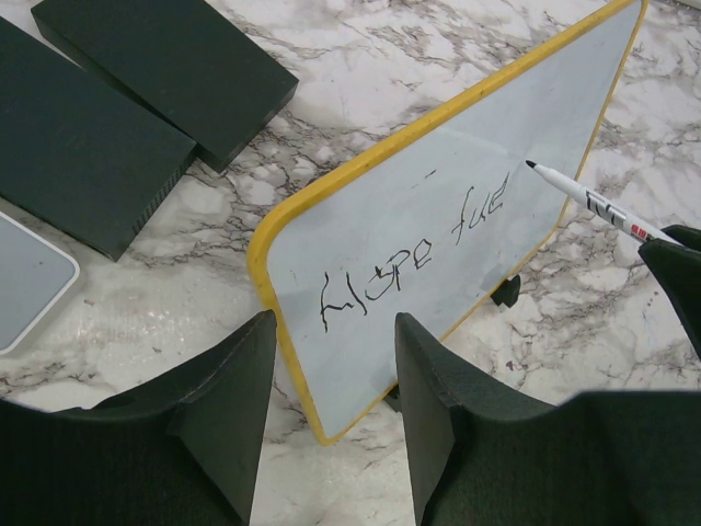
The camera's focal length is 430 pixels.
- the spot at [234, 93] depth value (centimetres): 32.6
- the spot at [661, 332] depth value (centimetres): 46.7
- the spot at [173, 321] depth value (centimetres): 29.6
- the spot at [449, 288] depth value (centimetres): 29.2
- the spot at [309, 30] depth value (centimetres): 39.0
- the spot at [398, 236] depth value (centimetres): 20.4
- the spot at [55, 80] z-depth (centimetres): 28.1
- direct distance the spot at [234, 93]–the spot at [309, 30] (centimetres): 11.7
